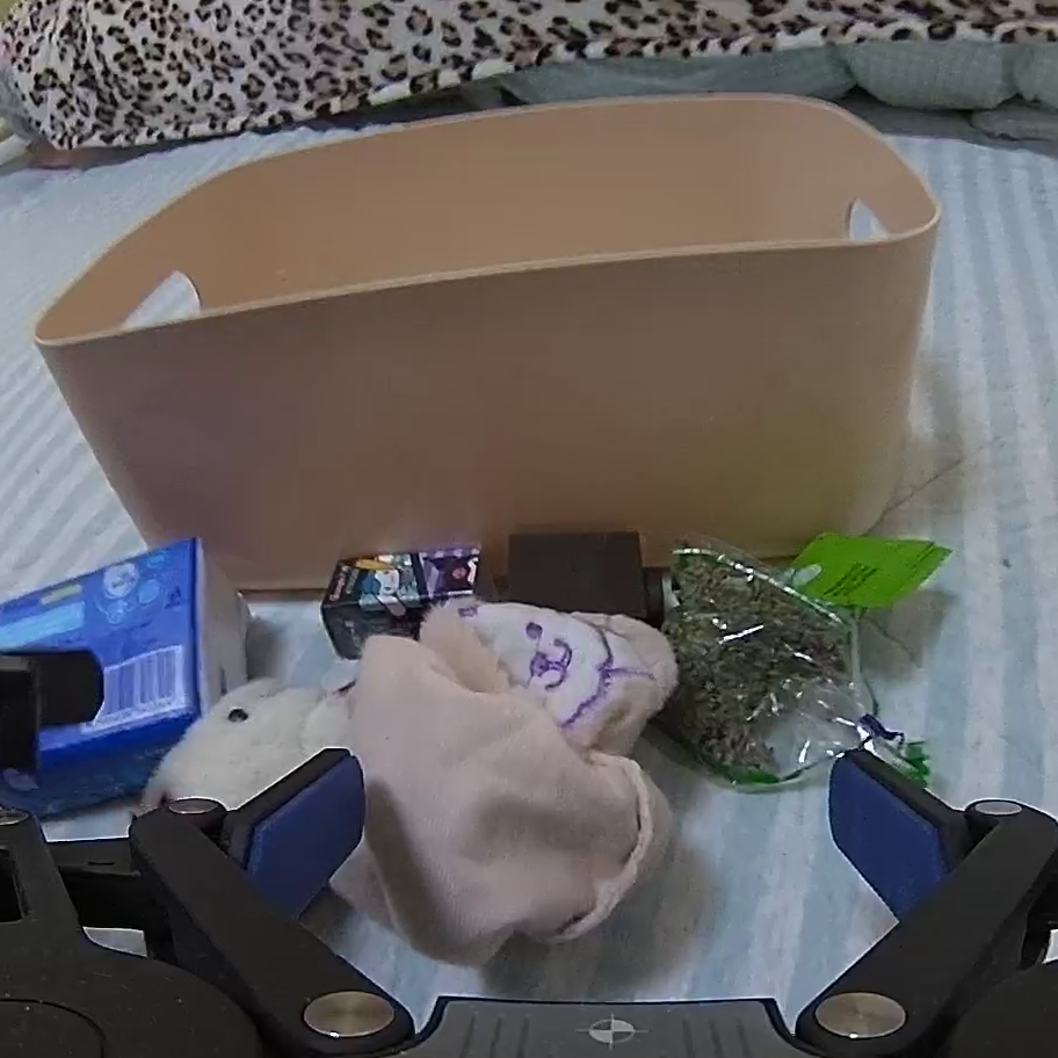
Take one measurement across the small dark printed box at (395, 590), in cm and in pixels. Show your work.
Real size ≈ 5.4 cm
Endpoints: (322, 619), (481, 556)
Size in pixels = √((481 − 322)² + (619 − 556)²) = 171 px
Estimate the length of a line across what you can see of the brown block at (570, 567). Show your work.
Real size ≈ 4.1 cm
Endpoints: (507, 560), (647, 577)
Size in pixels = √((647 − 507)² + (577 − 560)²) = 141 px
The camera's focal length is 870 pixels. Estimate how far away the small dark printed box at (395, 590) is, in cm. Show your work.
Depth = focal length × real size / size in pixels = 870 × 5.4 / 171 = 27.5 cm
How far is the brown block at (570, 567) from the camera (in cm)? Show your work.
Depth = focal length × real size / size in pixels = 870 × 4.1 / 141 = 25.3 cm
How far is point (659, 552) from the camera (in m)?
0.276
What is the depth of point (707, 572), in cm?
25.0
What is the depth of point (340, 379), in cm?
22.6
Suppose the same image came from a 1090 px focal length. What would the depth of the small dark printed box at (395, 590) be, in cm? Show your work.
Depth = focal length × real size / size in pixels = 1090 × 5.4 / 171 = 34.4 cm
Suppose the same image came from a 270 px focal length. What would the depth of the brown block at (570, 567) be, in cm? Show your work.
Depth = focal length × real size / size in pixels = 270 × 4.1 / 141 = 7.9 cm
